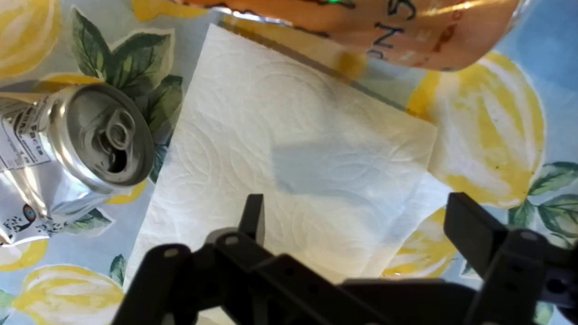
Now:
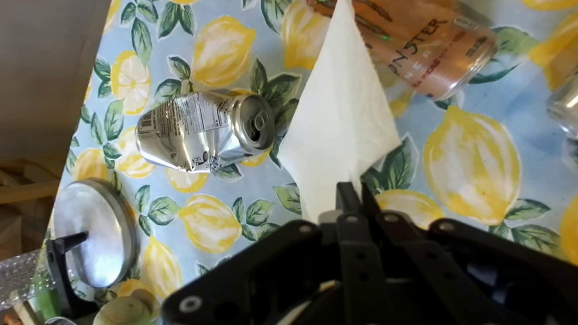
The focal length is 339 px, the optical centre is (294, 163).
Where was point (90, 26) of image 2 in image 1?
out of view
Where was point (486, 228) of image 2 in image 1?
[505, 214]
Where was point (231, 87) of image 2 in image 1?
[41, 74]
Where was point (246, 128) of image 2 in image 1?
[94, 150]
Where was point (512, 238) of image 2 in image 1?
[540, 219]
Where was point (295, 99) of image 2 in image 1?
[172, 76]
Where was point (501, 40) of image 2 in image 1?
out of view
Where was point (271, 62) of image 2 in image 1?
[107, 15]
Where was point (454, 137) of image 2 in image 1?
[448, 94]
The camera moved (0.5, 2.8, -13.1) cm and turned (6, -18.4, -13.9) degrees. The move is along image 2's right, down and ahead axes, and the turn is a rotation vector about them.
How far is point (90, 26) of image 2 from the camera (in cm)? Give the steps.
In image 1: out of view, so can't triangulate
Estimated depth ≈ 138.6 cm
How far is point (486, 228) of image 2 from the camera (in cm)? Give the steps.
In image 1: (505, 214)
Lens distortion: small
Corrected for the turn = (505, 214) rotated by (-6, 18.4, 13.9) degrees = (680, 358)
Shift in x = 680 − 486 = 194 px
Pixels from centre = 680 − 294 = 386 px
Depth = (focal length × move right − pixels from centre × move ahead) / shift = (339 × 0.5 − 386 × (-13.1)) / 194 = (169.5 − (-5056.6)) / 194 = 5226.1 / 194 = 26.9 cm
